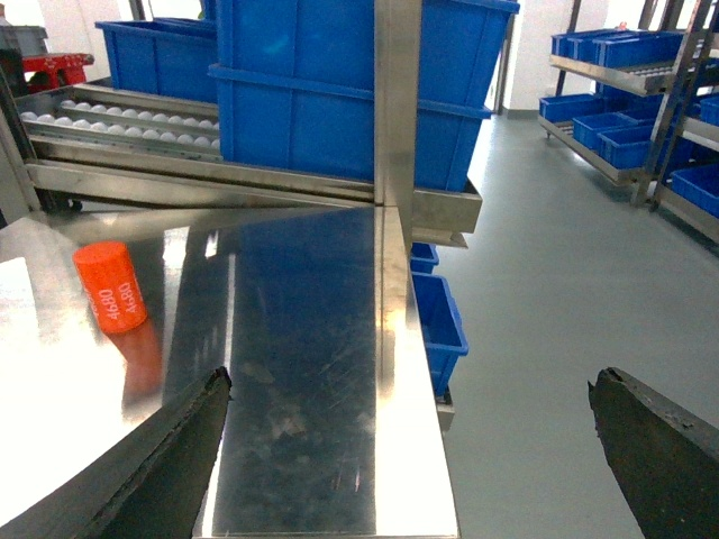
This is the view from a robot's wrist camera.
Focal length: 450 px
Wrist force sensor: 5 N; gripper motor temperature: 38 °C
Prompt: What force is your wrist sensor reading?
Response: My wrist force sensor is reading 5 N.

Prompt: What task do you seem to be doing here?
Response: Picking a small part off a table

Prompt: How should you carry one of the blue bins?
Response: Grip it firmly on opposite sides and keep it level so nothing spills out.

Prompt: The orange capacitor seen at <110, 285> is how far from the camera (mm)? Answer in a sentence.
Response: I'd estimate 426 millimetres.

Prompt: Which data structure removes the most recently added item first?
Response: A stack

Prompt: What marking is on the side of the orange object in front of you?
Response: The number 4680, printed twice

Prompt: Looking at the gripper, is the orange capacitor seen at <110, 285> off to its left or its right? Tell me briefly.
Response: My answer: left.

